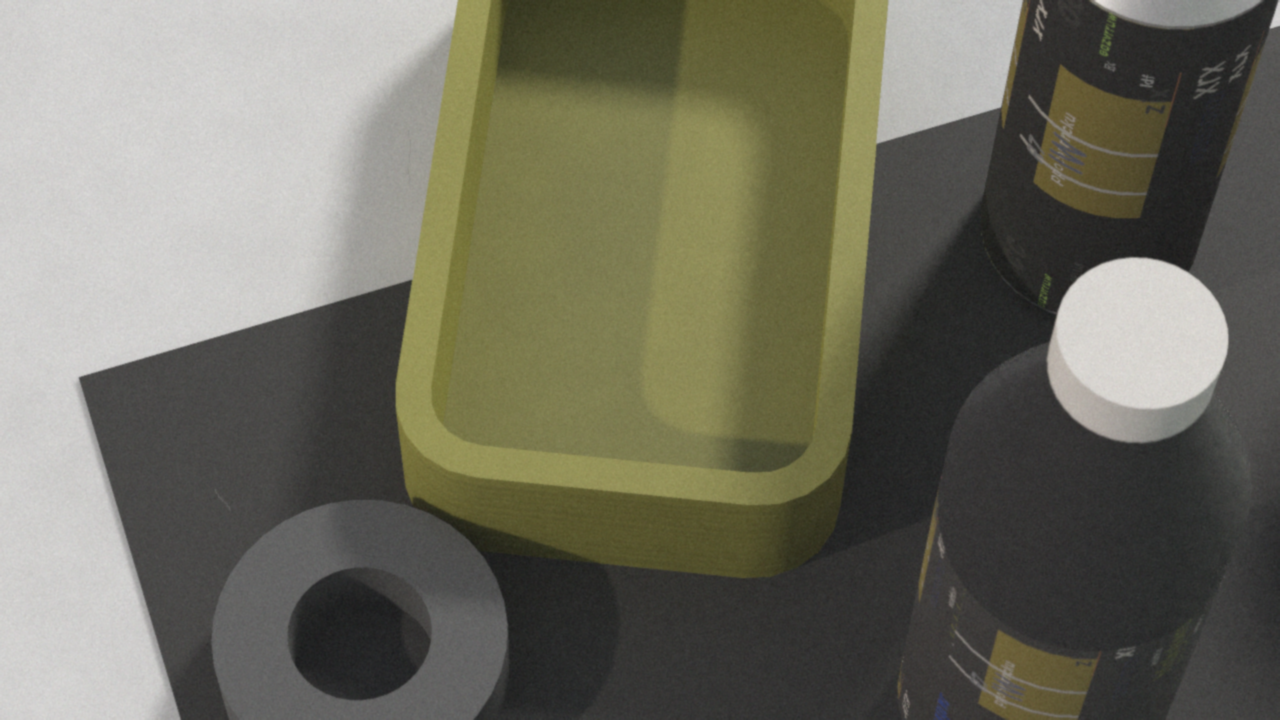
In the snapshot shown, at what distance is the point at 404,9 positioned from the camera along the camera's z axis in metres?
0.822

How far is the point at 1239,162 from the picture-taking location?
0.802 meters

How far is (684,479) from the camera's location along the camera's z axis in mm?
716

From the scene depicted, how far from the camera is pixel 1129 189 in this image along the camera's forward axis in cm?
72.2

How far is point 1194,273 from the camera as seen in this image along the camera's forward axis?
2.581ft

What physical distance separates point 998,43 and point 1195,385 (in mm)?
268

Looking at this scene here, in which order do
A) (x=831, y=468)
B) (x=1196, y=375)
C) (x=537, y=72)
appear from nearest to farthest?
(x=1196, y=375)
(x=831, y=468)
(x=537, y=72)

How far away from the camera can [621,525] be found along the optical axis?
0.730m

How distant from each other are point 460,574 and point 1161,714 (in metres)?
0.159

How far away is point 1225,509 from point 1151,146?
126mm

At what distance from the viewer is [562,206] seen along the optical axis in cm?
79.0

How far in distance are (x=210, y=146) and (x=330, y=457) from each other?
0.092 meters

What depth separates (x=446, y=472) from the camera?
0.718 meters

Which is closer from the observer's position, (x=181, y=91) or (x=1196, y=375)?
(x=1196, y=375)

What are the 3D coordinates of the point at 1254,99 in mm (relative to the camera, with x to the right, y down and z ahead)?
(153, -65, 810)

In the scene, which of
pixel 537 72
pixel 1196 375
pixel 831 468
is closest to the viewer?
pixel 1196 375

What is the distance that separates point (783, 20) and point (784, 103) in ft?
0.081

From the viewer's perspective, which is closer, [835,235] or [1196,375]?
[1196,375]

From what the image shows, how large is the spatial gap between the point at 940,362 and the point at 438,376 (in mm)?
122

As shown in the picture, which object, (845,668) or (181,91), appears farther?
(181,91)

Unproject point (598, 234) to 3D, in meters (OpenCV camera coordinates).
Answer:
(-0.010, -0.030, 0.787)

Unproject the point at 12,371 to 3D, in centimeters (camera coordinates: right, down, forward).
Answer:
(-14.9, 0.3, 77.2)

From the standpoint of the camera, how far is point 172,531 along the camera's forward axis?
75.2 centimetres
